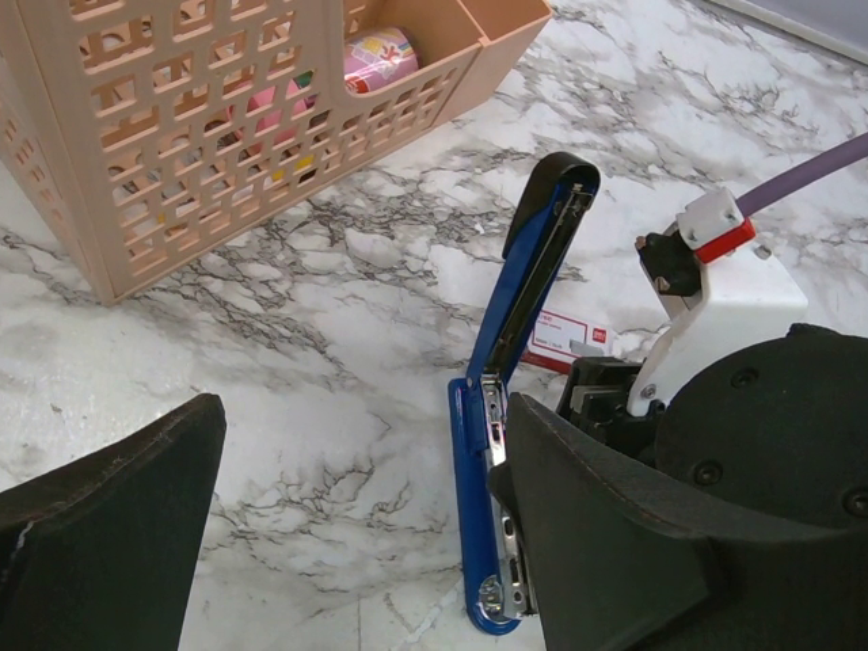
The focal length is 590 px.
Relative to the end effector, the red-and-white cardboard box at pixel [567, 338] falls on the right.
Along where the gripper points, the separation between its tips and the pink roll at pixel [380, 61] is 11 inches.
The forward distance from the fingertips along the approach axis to the red-and-white cardboard box is 7 inches.
